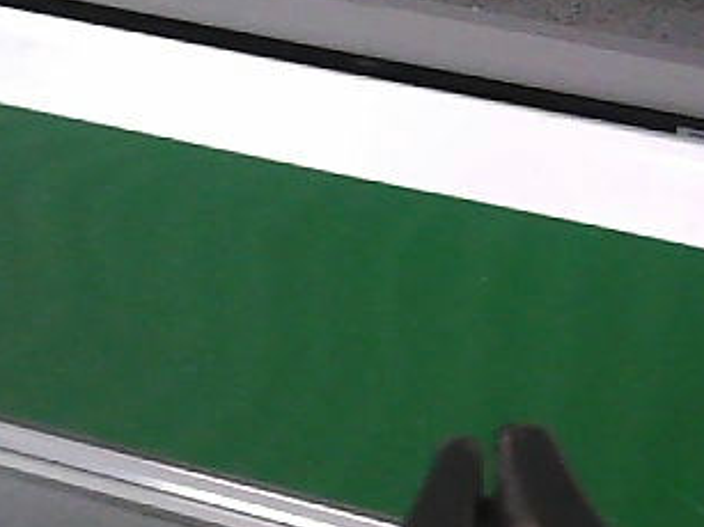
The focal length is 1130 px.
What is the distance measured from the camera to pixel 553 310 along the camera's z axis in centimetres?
37.8

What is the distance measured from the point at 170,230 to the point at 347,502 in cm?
14.0

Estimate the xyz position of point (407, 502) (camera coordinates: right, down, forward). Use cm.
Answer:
(1.6, 6.7, 31.8)

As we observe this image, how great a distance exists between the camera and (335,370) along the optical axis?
1.179ft

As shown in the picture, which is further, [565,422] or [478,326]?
[478,326]

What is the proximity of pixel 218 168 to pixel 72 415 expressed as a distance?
0.13 m

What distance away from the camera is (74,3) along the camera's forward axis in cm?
68.4

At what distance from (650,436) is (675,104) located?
0.963ft

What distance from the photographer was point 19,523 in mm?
378

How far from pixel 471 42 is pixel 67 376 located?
32.3 cm

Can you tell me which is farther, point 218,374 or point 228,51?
point 228,51

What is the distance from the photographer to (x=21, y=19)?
0.69 meters

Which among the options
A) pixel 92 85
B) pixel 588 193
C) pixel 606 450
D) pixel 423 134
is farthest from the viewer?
pixel 92 85

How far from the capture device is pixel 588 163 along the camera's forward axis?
0.57 m

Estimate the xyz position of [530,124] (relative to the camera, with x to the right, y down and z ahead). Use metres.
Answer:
(0.095, -0.074, 0.595)

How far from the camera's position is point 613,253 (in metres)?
0.40

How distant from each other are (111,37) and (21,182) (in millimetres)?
251

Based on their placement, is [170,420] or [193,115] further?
[193,115]

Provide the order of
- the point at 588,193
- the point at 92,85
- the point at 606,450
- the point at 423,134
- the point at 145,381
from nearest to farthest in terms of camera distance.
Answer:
the point at 606,450, the point at 145,381, the point at 588,193, the point at 423,134, the point at 92,85

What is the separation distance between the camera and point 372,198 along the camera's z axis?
429 mm

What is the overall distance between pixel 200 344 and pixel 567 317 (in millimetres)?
120

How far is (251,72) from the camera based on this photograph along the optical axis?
64.2 centimetres

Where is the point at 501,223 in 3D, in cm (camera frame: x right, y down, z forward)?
(5.5, -1.5, 41.5)
